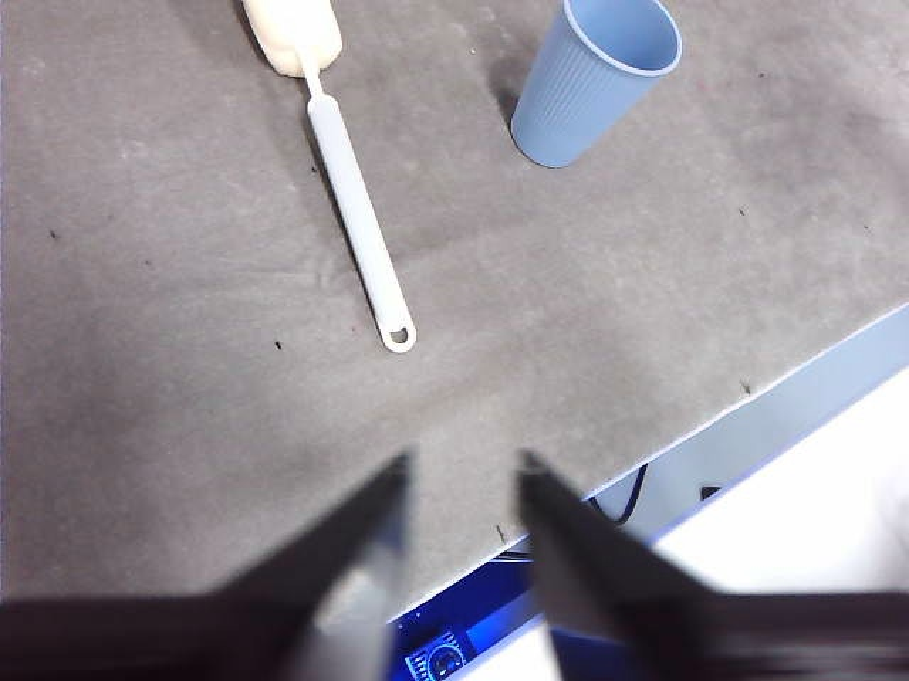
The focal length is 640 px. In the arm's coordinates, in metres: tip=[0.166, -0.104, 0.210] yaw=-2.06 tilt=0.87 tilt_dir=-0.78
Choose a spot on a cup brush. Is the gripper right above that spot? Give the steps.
Cup brush: pixel (330, 135)
Where the gripper would land: (324, 582)
Gap right in the picture ≈ -0.023 m
Gap up in the picture ≈ 0.250 m
Picture right, in the arm's axes = (cos(yaw), sin(yaw)) = (cos(-2.06), sin(-2.06)) = (-0.470, -0.883)
Picture up, in the arm's axes = (-sin(yaw), cos(yaw)) = (0.883, -0.470)
Move = gap right × picture right + gap up × picture up = -0.023 × (-0.470, -0.883) + 0.250 × (0.883, -0.470) = (0.232, -0.097) m
New position = tip + move = (0.166, -0.104) + (0.232, -0.097) = (0.398, -0.201) m
Length of the move = √(0.232² + (-0.097)²) = 0.251 m
Lined up (within 0.02 m)? 0.251 ≥ 0.02, so no
